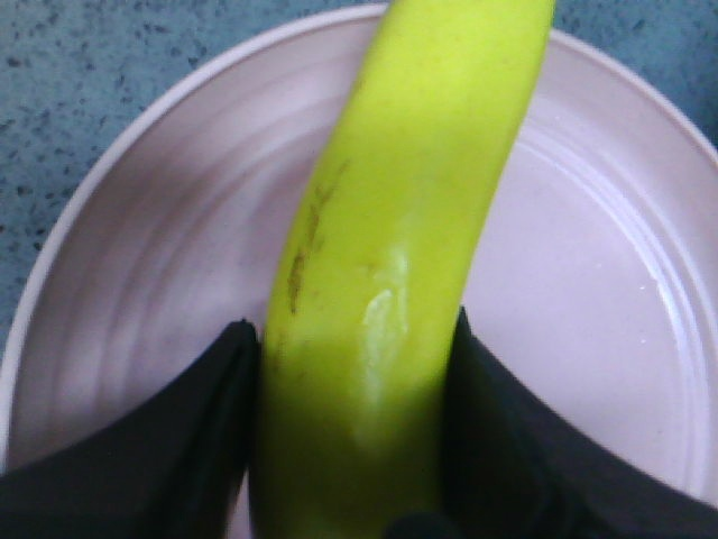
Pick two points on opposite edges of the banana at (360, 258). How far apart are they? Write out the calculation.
Actual size ~ 3.8 cm
Edge pixels: (286, 241), (464, 283)
Size in pixels = sqrt((464 - 286)**2 + (283 - 241)**2) = 183 px
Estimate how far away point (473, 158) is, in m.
0.111
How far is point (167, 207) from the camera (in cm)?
13.3
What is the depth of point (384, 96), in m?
0.111
